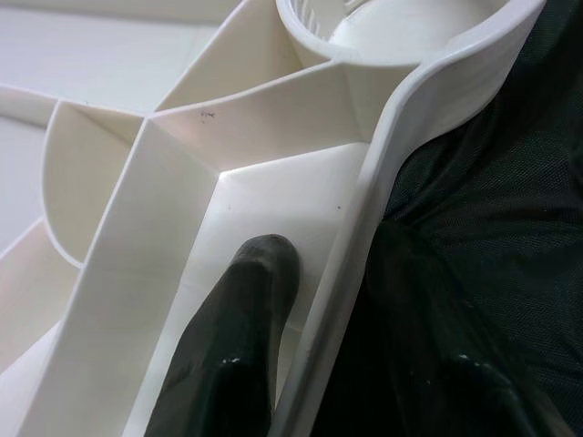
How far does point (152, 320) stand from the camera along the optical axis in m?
0.115

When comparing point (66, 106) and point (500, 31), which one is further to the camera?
point (66, 106)

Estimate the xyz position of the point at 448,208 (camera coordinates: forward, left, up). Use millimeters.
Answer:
(97, -41, 2)

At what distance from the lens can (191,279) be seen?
0.403 feet

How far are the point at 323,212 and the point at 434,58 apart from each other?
0.176 feet

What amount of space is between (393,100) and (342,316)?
46 mm

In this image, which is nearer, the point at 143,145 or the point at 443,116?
the point at 443,116

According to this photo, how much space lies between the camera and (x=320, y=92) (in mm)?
94

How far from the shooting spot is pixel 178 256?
0.428ft

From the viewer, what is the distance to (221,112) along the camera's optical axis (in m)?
0.104

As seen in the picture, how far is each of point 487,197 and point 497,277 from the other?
23 mm

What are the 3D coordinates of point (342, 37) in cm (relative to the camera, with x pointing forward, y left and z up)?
(12.7, -1.6, 6.3)

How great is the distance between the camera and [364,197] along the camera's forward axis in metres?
0.072

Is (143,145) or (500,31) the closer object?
(500,31)

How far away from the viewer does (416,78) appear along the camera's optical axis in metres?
0.065

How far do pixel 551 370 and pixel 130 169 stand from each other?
0.125 metres

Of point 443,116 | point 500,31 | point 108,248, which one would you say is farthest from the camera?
point 108,248

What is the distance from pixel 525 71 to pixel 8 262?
160 millimetres

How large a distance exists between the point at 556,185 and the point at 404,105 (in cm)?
5.1

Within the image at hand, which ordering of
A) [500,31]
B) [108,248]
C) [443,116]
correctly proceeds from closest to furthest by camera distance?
[500,31]
[443,116]
[108,248]

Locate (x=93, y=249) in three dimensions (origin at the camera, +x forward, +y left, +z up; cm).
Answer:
(11.0, 6.1, -1.0)

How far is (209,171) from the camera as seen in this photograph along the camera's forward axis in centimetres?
13.0

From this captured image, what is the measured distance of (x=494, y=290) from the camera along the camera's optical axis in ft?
0.292
